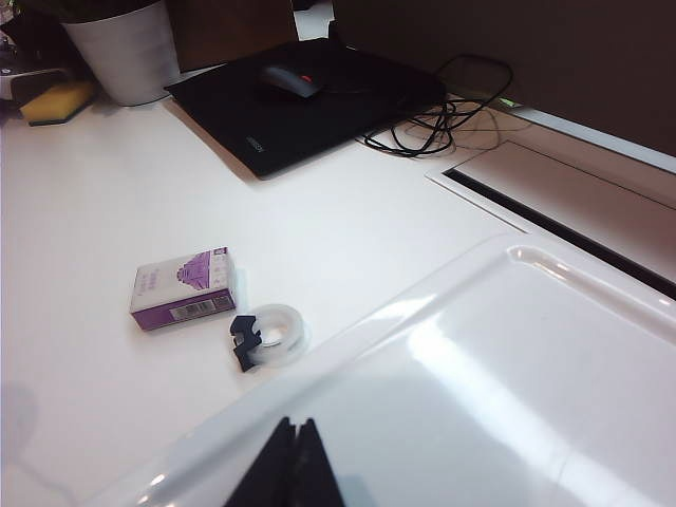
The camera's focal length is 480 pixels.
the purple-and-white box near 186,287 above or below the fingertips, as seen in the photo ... Above.
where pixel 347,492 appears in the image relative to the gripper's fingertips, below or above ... Below.
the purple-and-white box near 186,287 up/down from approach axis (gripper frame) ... Down by 13.3cm.
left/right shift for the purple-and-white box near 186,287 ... Left by 11.6cm.
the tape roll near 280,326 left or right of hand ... Left.
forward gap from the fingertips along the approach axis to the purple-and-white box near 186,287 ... 23.3cm.
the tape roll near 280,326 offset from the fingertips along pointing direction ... 19.9cm.
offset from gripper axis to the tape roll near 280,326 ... Left by 4.0cm, down by 14.1cm.
